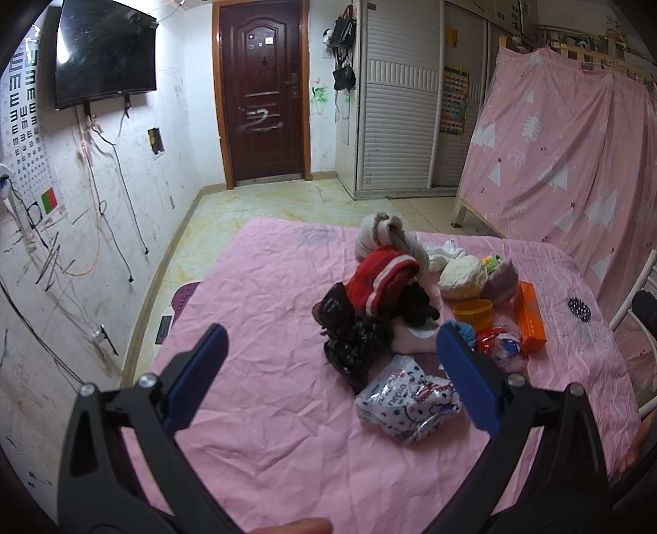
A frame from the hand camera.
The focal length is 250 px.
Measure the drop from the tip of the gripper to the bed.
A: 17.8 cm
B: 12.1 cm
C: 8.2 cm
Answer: C: 8.2 cm
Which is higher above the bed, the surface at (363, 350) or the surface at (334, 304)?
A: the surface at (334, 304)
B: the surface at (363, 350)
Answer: A: the surface at (334, 304)
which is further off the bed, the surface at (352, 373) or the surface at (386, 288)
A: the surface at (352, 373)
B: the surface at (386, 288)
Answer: B: the surface at (386, 288)
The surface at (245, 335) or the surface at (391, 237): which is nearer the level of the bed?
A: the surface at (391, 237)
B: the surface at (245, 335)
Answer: B: the surface at (245, 335)
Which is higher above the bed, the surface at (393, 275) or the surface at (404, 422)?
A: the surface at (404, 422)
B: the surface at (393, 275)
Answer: B: the surface at (393, 275)
